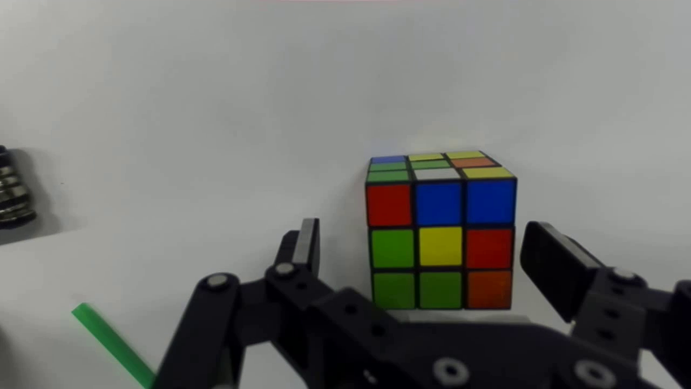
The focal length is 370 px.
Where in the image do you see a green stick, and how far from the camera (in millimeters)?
(113, 346), 234 millimeters

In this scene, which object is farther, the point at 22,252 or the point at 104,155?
the point at 22,252

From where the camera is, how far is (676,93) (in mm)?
166

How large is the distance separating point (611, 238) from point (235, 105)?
202 mm

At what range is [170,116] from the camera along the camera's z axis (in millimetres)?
193

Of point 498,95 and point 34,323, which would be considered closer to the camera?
point 498,95

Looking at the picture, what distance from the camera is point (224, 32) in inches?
7.01

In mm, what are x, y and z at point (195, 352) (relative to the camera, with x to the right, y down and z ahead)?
(-32, 35, 82)

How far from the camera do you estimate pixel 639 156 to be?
175 millimetres

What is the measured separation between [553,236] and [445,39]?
0.097 metres

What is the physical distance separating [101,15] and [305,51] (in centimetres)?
10.3

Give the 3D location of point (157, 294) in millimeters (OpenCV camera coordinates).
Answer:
(-111, 61, 226)

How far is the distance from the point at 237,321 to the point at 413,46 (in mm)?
139

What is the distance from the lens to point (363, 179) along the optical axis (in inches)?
7.55

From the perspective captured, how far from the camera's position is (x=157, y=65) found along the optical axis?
0.186 m

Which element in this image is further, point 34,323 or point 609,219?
point 34,323

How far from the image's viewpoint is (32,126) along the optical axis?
7.96 inches

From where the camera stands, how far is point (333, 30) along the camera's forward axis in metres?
0.173
